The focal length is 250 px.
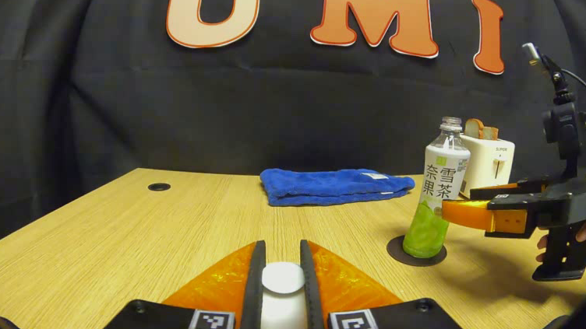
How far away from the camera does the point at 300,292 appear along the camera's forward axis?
0.109m

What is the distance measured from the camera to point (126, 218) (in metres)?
0.384

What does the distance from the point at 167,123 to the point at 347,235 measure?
0.580 meters

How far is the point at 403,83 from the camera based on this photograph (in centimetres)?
60.1

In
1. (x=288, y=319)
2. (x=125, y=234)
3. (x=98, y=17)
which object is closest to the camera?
(x=288, y=319)

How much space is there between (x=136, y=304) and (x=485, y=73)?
93.8cm

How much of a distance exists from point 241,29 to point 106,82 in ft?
1.467

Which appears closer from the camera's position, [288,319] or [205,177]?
[288,319]

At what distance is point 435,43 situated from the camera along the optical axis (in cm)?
54.8

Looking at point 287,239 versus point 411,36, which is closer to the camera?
point 287,239

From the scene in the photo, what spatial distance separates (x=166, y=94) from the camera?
0.611 meters

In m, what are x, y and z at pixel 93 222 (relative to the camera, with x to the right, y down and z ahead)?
(-0.354, 0.133, 0.335)

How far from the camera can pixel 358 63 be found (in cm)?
58.6

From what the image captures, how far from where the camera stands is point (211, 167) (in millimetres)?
704

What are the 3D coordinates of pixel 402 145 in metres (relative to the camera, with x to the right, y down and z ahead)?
(0.318, -0.054, 0.672)

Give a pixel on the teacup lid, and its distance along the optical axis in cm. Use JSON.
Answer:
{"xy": [284, 279], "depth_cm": 11.4}

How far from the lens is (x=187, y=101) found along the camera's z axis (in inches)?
24.60

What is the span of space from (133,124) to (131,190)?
0.832 ft
